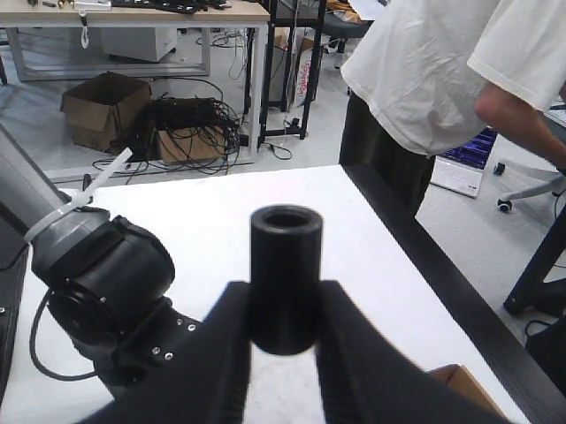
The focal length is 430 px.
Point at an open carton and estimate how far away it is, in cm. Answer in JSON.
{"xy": [102, 106], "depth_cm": 198.2}
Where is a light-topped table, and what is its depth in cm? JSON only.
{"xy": [133, 13], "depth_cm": 160.6}
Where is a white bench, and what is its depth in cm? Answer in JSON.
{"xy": [204, 203], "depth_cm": 79.8}
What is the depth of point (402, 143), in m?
0.992
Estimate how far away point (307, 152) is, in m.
2.321
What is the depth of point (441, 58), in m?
0.859
